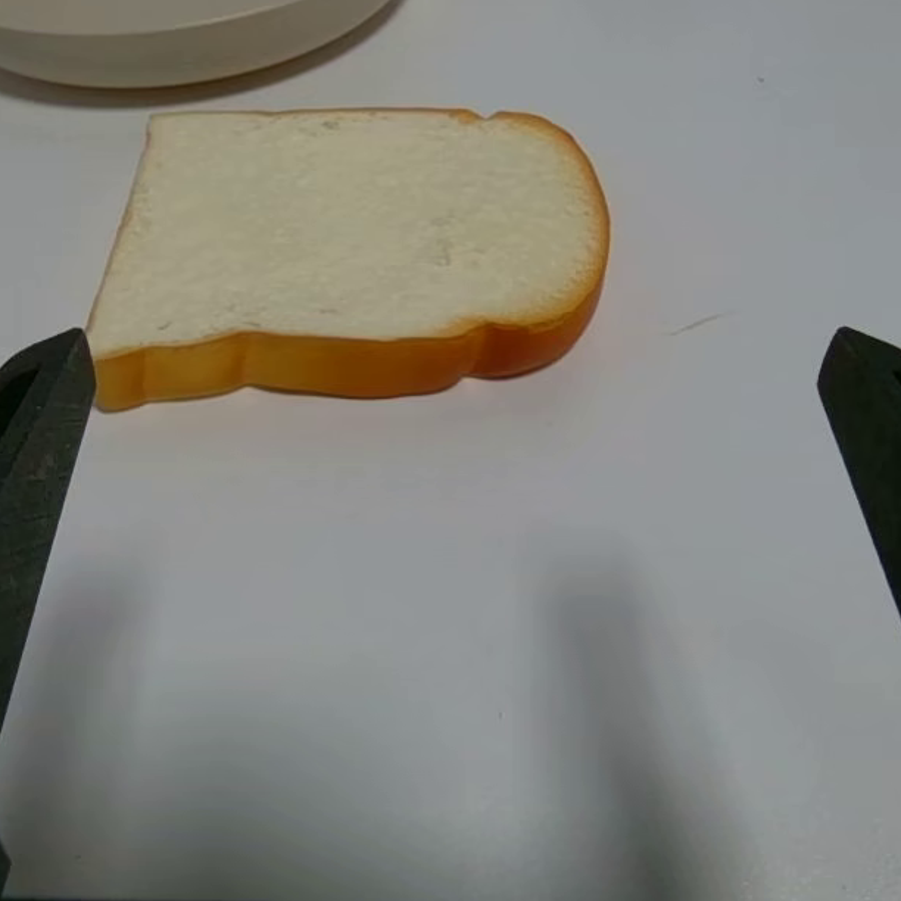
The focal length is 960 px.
> How wide does the bread slice at (359, 256) measure? In cm, please. Format: JSON
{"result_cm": 13.6}
> What distance is the bread slice at (359, 256) from the camera at? In cm, please. Format: JSON
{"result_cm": 25.6}
